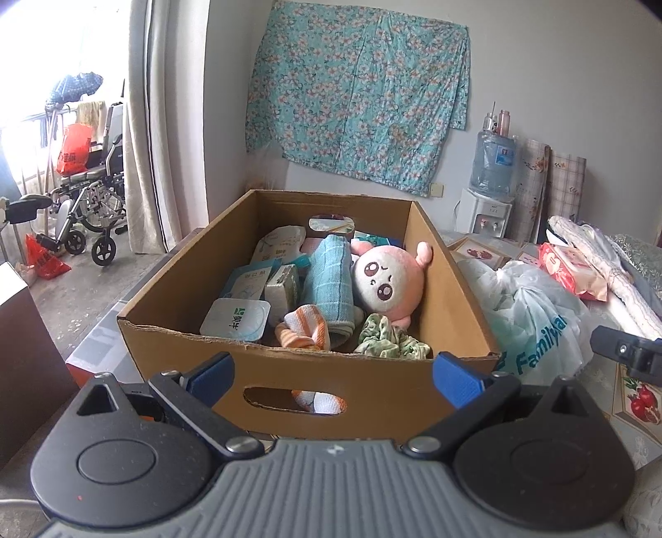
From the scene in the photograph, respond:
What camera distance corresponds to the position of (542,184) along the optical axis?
1.61 metres

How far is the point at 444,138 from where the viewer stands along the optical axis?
171.7cm

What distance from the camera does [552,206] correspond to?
65.30 inches

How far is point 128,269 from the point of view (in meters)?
1.40

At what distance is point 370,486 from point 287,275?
1.107ft

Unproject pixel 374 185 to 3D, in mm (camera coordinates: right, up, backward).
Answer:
(260, 607, -1888)

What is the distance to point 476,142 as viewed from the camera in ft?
5.55

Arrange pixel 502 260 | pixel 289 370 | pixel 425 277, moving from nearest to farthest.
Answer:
pixel 289 370, pixel 425 277, pixel 502 260

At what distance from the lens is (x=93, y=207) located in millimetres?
1289

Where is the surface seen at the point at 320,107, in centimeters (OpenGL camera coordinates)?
(-7.4, 109.3, -174.2)

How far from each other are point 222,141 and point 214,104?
0.757 feet

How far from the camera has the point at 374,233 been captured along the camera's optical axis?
21.61 inches

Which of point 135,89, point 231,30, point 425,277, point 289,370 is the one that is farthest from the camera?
point 231,30

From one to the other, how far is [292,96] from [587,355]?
201.6 centimetres

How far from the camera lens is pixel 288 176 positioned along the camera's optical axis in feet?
6.37

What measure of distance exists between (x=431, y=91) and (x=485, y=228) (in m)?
0.91

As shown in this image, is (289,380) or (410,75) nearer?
(289,380)

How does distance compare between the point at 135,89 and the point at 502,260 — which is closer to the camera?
the point at 502,260

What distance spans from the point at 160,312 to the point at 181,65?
150.9cm

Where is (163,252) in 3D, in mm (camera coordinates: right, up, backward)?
(-929, 166, -1535)

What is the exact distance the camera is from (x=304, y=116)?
1.77 meters

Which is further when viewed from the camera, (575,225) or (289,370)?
(575,225)

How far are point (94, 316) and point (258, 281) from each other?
115.7 centimetres
